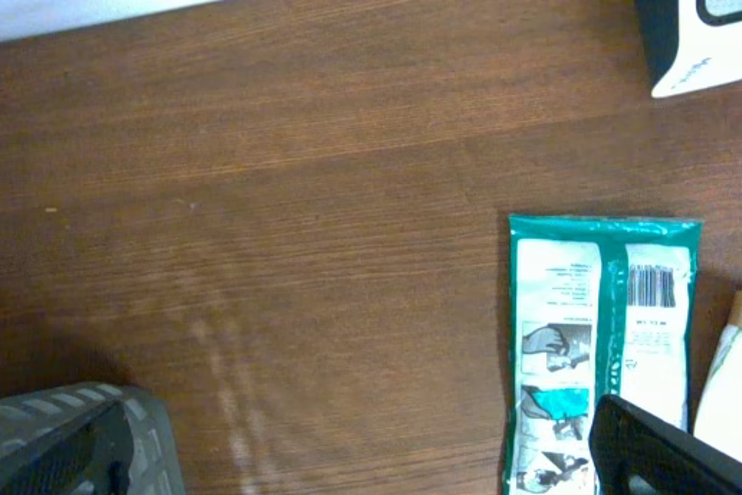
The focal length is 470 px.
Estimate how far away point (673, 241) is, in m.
0.35
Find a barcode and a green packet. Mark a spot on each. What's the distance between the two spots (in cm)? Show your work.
Barcode: at (652, 282), depth ≈ 34.4 cm
Green packet: at (603, 271), depth ≈ 34.5 cm
Offset in the image plane ≈ 3.7 cm
Depth offset = 34.5 − 34.4 = 0.1 cm
Straight-line distance = √(offset in the image plane² + depth offset²) = √(3.7² + 0.1²) = 3.7 cm
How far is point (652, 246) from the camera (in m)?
0.35
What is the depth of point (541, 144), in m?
0.37
